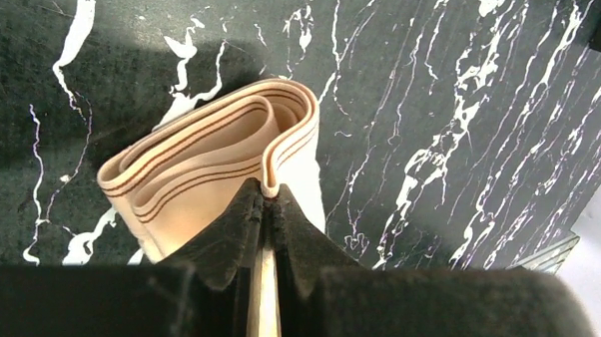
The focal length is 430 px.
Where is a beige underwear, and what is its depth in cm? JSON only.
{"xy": [198, 163], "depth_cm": 15.5}
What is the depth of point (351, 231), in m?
0.298
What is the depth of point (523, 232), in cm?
54.6
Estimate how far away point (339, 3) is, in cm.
19.0
